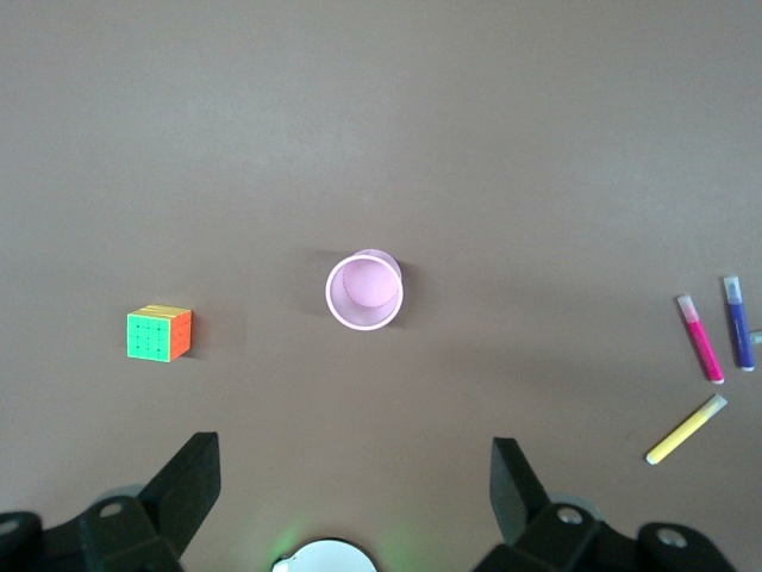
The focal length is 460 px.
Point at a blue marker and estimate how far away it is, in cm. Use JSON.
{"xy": [744, 350], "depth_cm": 60.4}
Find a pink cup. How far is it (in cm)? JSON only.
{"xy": [363, 286], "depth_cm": 62.6}
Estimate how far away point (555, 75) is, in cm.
56.8
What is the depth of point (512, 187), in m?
0.597
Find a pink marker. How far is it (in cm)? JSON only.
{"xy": [699, 336], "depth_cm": 60.7}
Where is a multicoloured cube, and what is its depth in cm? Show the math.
Position in the image: (157, 328)
Edges: (156, 360), (160, 305)
Size in pixels = √((160 − 156)² + (360 − 305)²) = 55 px
Physical size ≈ 8.0 cm
Distance from the camera = focal length × physical size / size in pixels = 460 × 8.0 / 55 = 66.9 cm
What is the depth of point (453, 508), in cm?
68.7
